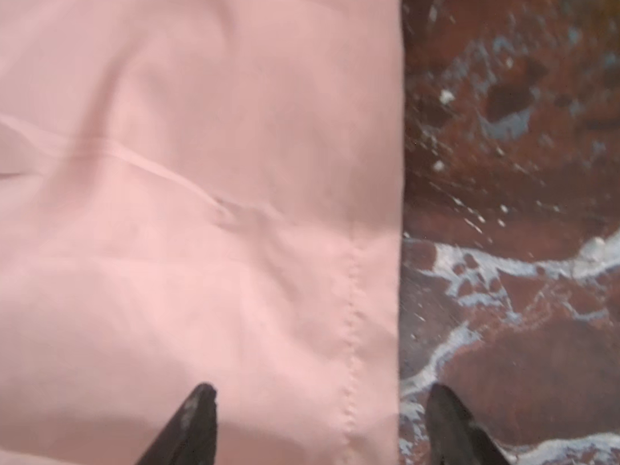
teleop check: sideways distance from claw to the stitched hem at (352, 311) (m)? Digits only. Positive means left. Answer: -0.017
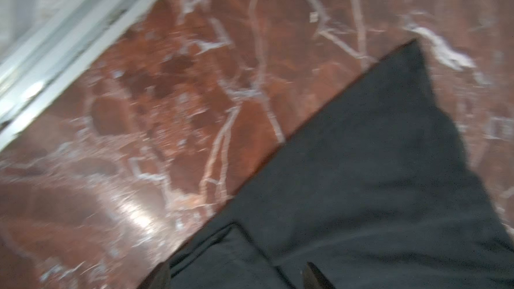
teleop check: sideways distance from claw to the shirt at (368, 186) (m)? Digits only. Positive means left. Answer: -0.146
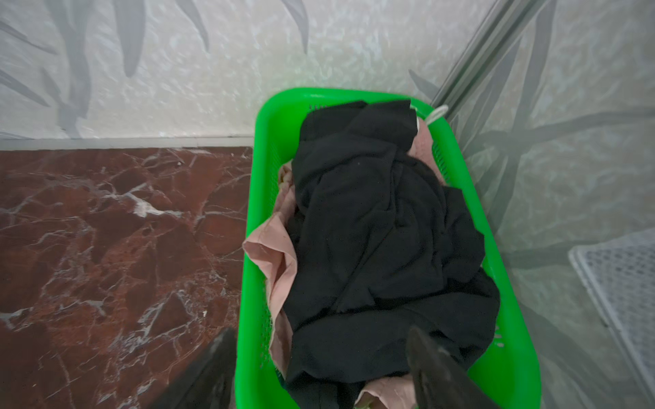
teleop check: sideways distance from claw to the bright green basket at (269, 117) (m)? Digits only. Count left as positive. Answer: 0.062
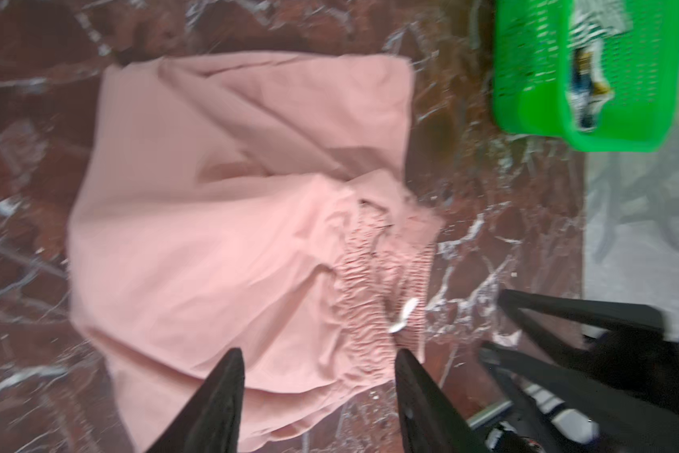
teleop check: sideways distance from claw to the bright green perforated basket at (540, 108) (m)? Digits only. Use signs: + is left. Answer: -0.241
